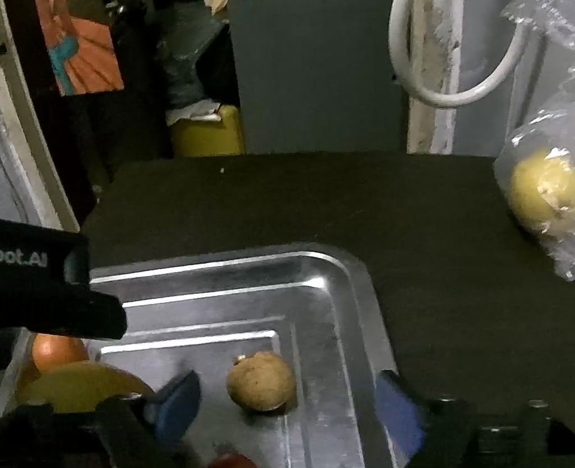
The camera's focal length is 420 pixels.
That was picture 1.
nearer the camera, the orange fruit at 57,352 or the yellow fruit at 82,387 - the yellow fruit
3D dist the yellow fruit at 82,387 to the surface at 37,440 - 2 in
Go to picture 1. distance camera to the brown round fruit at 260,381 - 7 in
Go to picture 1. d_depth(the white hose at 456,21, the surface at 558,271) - 10 in
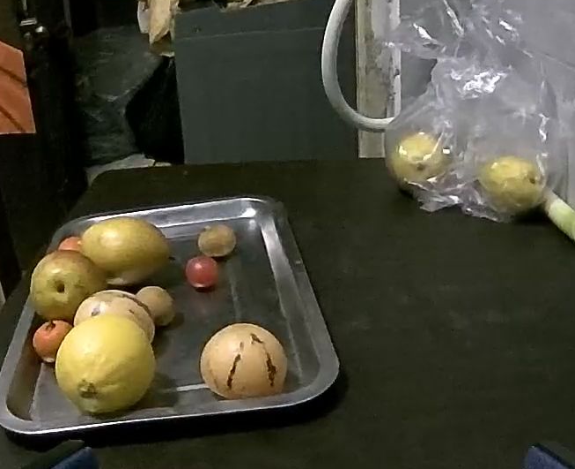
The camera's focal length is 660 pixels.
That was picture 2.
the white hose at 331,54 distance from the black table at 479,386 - 22 in
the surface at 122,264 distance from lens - 19 in
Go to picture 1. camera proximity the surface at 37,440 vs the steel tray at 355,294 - the surface at 37,440
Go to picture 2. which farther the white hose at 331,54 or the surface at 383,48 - the surface at 383,48
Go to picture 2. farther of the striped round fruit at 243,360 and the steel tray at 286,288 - the steel tray
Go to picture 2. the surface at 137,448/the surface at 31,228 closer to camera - the surface at 137,448
